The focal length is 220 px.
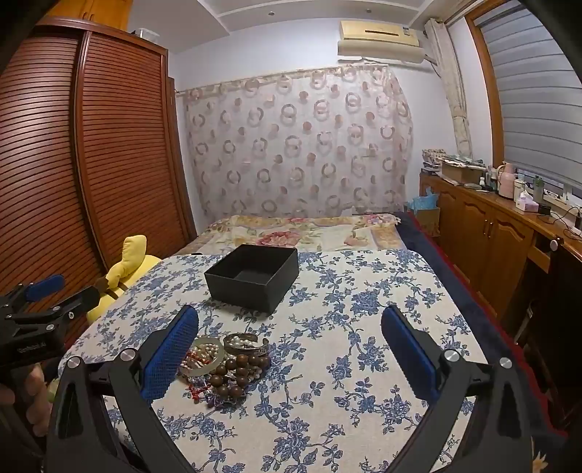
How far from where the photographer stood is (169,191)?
1.263 m

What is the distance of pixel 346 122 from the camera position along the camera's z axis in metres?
1.868

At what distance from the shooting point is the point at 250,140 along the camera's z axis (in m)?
2.040

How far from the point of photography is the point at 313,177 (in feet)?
7.006

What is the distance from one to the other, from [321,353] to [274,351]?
0.204 feet

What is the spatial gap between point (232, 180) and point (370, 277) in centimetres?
211.0

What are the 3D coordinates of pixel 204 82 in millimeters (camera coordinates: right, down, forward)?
(-906, -1740, 1799)

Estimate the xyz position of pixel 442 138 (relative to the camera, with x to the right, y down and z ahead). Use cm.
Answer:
(159.8, -112.9, 174.7)

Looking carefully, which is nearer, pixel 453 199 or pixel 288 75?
pixel 453 199

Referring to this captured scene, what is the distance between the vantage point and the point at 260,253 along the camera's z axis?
45.9 cm

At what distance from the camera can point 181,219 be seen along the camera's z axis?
140.1 centimetres

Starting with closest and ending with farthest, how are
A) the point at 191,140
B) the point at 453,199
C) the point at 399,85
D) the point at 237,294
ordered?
the point at 237,294, the point at 453,199, the point at 399,85, the point at 191,140

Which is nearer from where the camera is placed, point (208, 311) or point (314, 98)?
point (208, 311)

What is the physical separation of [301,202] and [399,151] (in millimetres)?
1150

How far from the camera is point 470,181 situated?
124.6 centimetres

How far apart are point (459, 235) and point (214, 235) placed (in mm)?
1779

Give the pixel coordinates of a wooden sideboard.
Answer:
(501, 225)

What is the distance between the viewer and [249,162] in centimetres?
213.7
